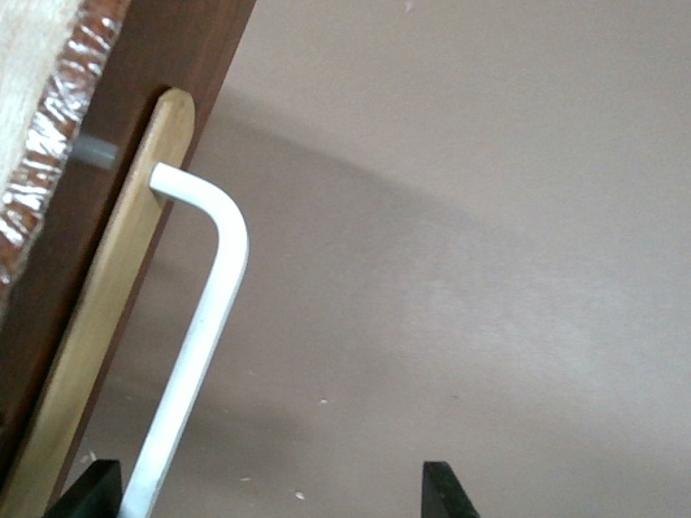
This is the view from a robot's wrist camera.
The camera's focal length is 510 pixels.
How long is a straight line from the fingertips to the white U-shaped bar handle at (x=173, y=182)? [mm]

About 101 mm from the white U-shaped bar handle at (x=173, y=182).

